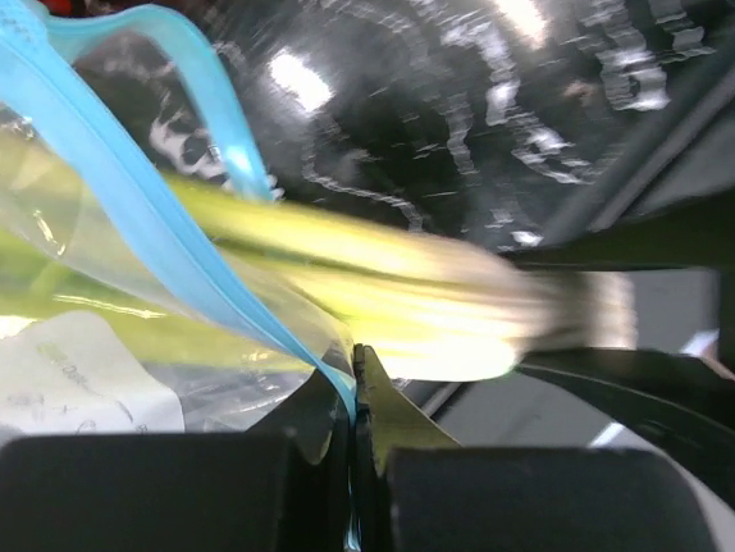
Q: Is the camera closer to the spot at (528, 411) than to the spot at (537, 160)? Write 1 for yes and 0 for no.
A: 0
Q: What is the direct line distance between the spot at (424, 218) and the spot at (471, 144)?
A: 0.048 meters.
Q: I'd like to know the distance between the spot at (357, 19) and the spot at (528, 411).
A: 0.270 meters.
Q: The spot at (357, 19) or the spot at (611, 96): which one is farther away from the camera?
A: The spot at (611, 96).
